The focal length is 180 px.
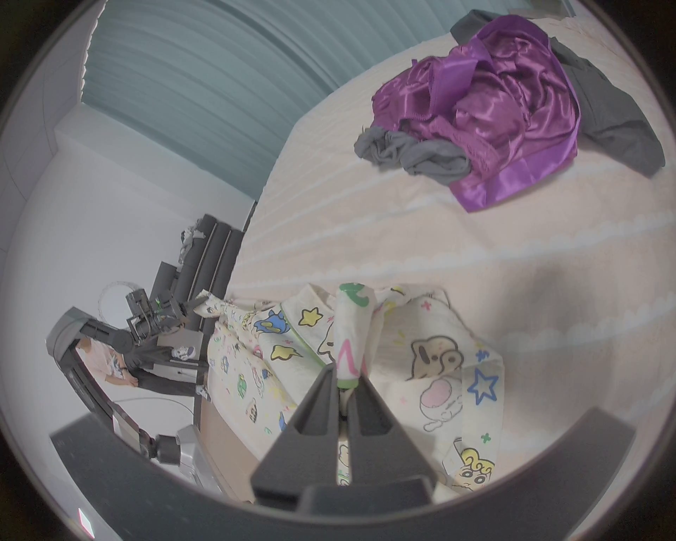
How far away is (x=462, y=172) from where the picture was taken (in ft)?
0.47

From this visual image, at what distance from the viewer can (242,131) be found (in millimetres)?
1271

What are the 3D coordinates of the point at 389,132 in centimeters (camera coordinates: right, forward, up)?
(7.6, 22.4, 20.4)

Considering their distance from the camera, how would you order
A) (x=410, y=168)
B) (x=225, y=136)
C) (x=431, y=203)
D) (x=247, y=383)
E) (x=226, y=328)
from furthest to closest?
(x=225, y=136)
(x=226, y=328)
(x=247, y=383)
(x=410, y=168)
(x=431, y=203)

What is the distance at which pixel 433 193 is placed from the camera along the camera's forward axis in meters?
0.19

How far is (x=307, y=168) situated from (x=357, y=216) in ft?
1.02

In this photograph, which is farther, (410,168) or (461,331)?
(410,168)

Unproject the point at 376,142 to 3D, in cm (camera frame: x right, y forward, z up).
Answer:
(5.1, 20.4, 16.6)

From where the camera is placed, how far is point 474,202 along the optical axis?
0.15m

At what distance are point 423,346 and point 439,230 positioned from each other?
0.385ft

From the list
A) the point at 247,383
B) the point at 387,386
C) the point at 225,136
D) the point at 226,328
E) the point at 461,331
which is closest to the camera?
the point at 461,331

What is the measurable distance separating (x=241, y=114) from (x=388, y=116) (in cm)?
163.9

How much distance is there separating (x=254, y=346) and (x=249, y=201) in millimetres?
2218

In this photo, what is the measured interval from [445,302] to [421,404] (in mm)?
90

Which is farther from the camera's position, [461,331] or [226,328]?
[226,328]

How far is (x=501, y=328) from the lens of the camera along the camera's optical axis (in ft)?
0.36

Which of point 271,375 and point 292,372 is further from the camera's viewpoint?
point 271,375

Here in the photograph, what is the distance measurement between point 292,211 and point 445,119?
356 millimetres

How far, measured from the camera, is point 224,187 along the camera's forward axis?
5.935ft

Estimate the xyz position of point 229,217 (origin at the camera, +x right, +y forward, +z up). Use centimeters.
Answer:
(-125.1, 187.8, 61.2)

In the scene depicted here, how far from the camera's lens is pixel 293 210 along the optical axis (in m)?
0.41

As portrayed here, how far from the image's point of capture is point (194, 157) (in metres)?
1.43

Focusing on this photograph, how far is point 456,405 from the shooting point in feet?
0.34
